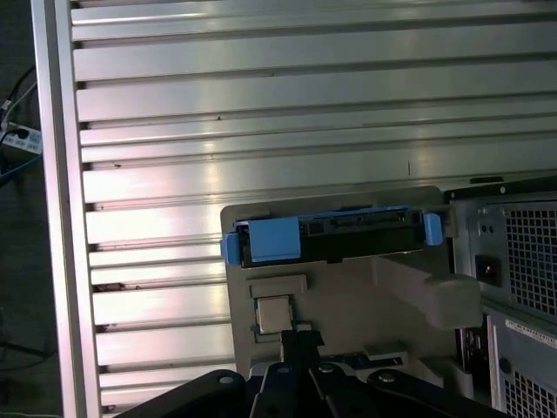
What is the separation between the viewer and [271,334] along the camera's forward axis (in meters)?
0.32

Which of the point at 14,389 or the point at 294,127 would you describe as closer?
the point at 294,127

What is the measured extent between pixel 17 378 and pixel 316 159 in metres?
1.35

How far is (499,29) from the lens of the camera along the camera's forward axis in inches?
13.66

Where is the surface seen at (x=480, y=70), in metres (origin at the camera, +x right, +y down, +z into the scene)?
(0.207, -0.144, 0.347)

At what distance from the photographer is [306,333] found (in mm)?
156

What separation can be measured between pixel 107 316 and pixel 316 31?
349 millimetres

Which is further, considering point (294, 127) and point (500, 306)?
point (294, 127)

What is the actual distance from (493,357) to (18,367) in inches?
55.47

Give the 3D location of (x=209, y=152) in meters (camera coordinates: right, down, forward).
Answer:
(-0.066, -0.059, 0.340)

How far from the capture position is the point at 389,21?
34.4 centimetres

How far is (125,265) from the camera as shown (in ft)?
1.11

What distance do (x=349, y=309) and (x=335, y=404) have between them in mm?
254

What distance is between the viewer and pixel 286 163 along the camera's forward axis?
34.1 centimetres

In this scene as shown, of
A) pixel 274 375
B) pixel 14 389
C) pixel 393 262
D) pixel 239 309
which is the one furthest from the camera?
pixel 14 389

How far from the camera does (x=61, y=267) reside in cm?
33.4

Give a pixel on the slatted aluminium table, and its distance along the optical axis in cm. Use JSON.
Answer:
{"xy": [218, 104], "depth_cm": 34.0}

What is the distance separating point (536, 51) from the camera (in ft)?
1.14
